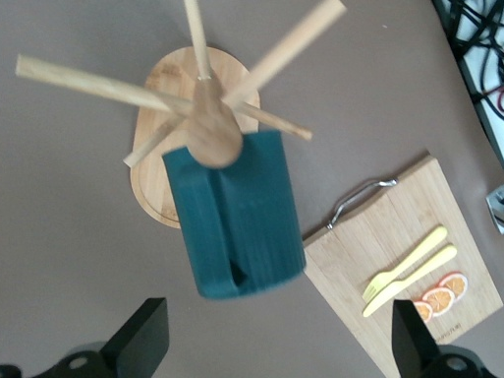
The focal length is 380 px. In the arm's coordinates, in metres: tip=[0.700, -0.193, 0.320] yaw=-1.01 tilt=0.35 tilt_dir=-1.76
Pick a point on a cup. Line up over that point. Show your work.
Cup: pixel (241, 218)
Spot straight below the gripper: (257, 251)
Error right in the picture ~ -0.008 m
Error up in the picture ~ 0.021 m
Picture right, in the arm's axes = (cos(yaw), sin(yaw)) = (cos(-1.01), sin(-1.01)) = (0.532, -0.847)
Picture up, in the arm's axes = (-sin(yaw), cos(yaw)) = (0.847, 0.532)
Move = error right * picture right + error up * picture up = -0.008 * (0.532, -0.847) + 0.021 * (0.847, 0.532) = (0.014, 0.018) m
New position = tip + move = (0.700, -0.193) + (0.014, 0.018) = (0.714, -0.175) m
Length of the move = sqrt(0.014**2 + 0.018**2) = 0.023 m
Already lined up (within 0.02 m)? 0.023 >= 0.02, so no
